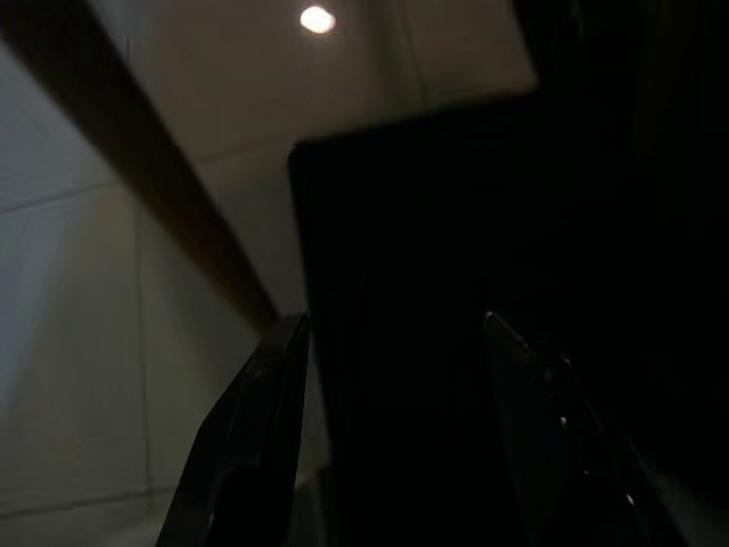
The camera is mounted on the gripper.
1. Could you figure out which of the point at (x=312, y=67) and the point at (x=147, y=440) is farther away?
The point at (x=312, y=67) is deeper.
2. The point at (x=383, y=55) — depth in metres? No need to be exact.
About 0.94 m.
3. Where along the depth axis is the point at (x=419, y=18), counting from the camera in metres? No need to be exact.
It's 0.95 m away.
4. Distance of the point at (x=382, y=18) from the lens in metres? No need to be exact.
I'd estimate 0.97 m.
